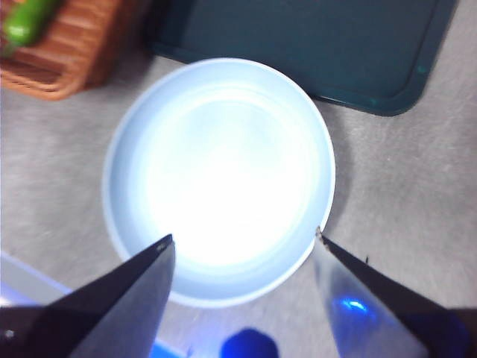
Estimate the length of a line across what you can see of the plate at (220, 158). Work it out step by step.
Actual size ≈ 20.5 cm
Edge pixels: (131, 107), (309, 253)
Apparent size = sqrt((309 - 131)^2 + (253 - 107)^2) = 230 px
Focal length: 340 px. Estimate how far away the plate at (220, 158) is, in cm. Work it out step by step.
Distance = focal length * actual size / apparent size = 340 * 20.5 / 230 = 30.3 cm
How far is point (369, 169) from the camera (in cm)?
26.4
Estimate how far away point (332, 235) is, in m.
0.26
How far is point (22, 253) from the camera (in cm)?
34.6
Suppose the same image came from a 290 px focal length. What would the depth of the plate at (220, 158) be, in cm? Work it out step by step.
Distance = focal length * actual size / apparent size = 290 * 20.5 / 230 = 25.8 cm
